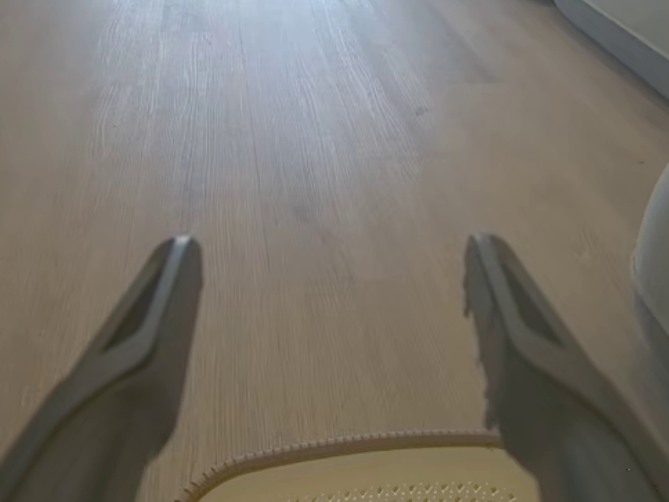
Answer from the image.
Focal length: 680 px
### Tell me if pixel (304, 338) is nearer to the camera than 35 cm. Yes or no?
No

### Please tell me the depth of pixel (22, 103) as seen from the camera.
Maybe 121.3 cm.

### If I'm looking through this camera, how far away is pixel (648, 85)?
Looks like 141.7 cm.

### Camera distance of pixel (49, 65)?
134.4 cm.

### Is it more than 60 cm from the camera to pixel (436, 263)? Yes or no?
Yes

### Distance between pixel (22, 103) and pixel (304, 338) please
It's about 77.0 cm.

